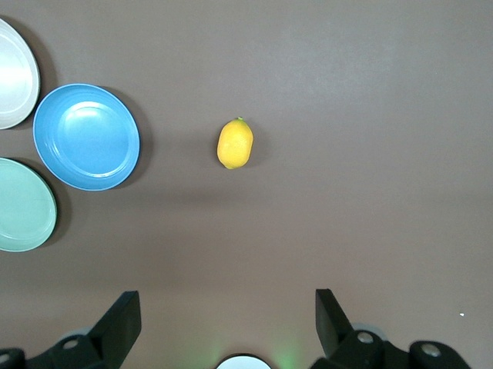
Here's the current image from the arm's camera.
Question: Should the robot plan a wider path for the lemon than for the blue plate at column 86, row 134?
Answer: no

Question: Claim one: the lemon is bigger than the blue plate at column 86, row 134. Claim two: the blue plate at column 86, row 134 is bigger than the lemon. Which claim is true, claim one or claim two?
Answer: claim two

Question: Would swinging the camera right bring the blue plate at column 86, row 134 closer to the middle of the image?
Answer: no

